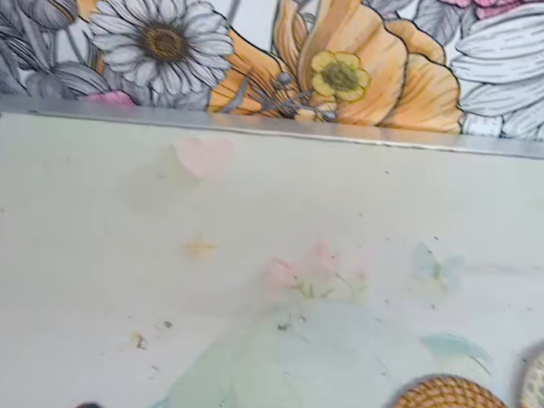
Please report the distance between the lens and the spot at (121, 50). 51.4 cm
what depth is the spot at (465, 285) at 40.7 cm
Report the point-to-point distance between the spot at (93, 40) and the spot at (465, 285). 39.6 cm
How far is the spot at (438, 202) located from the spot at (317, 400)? 19.8 cm
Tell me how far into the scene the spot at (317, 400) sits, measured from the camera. 36.2 cm
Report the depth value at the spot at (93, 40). 51.0 cm
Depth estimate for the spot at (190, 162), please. 48.9 cm
